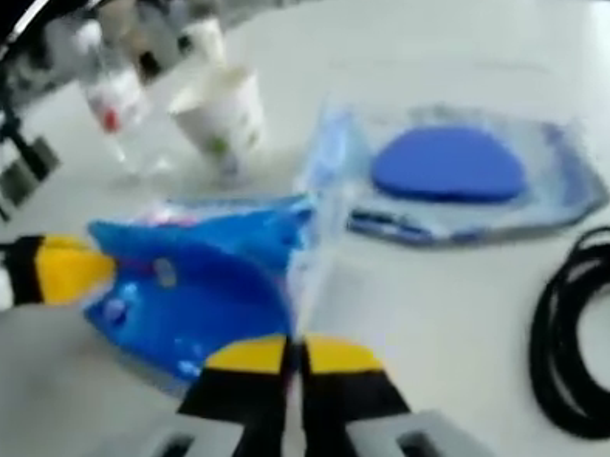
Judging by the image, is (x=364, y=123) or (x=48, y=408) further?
(x=364, y=123)

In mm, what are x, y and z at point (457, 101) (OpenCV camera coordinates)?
(149, -118, 276)

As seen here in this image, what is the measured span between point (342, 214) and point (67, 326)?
23.4 centimetres

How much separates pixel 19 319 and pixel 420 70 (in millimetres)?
514

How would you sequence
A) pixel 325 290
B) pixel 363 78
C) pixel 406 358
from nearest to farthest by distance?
pixel 406 358, pixel 325 290, pixel 363 78

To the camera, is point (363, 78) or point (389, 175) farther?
point (363, 78)

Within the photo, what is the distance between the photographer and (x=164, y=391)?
0.527 feet

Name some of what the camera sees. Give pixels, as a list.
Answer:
- flat clear pouch (565, 182)
- coiled black cable (601, 332)

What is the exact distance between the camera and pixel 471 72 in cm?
30.9

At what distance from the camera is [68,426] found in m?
0.147

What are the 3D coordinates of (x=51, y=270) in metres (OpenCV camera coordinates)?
(-0.125, 0.025, 0.128)

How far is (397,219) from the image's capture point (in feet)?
0.637

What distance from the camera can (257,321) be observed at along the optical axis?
141mm

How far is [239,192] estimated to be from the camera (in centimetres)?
26.6

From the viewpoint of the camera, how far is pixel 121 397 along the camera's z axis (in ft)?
0.527

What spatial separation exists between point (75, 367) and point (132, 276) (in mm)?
104

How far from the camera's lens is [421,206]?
0.198 meters

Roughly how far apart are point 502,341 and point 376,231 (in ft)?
0.327
